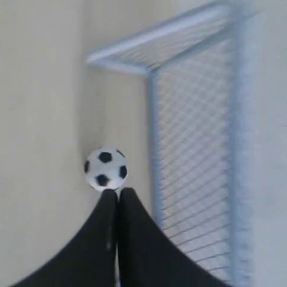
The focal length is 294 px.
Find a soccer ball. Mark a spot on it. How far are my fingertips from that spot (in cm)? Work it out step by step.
Where the fingertips would meet: at (120, 209), depth: about 12.0 cm
Soccer ball: at (105, 169), depth: about 20.3 cm
Ahead = object depth - fingertip depth = 20.3 - 12.0 = 8.3 cm
Right of the fingertips: about -1.1 cm
Down from the fingertips: about -0.6 cm
Straight-line distance = sqrt(ahead^2 + right^2 + down^2) = sqrt(8.3^2 + (-1.1)^2 + (-0.6)^2) = 8.4 cm
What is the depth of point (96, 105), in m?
0.231
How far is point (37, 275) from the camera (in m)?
0.062
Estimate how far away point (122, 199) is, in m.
0.104
